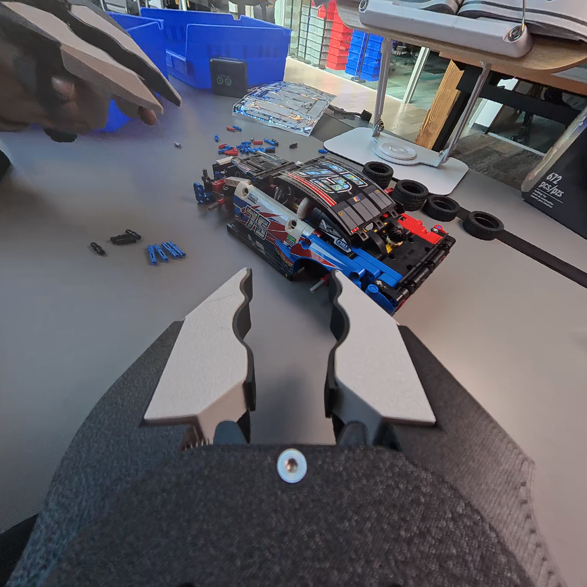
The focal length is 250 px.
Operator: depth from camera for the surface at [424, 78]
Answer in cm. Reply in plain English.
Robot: Seen from the camera, the surface at [424, 78] lies at a depth of 427.2 centimeters.
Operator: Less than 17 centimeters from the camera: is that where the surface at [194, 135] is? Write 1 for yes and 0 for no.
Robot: 0
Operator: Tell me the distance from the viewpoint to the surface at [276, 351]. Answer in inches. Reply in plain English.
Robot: The distance between the lens and the surface at [276, 351] is 7.3 inches.
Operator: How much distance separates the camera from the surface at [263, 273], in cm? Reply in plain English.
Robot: Measured from the camera, the surface at [263, 273] is 23.3 centimeters away.
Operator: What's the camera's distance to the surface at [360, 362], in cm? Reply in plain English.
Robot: The z-distance from the camera to the surface at [360, 362] is 7.7 centimeters.
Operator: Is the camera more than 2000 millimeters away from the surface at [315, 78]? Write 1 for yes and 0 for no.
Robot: 1
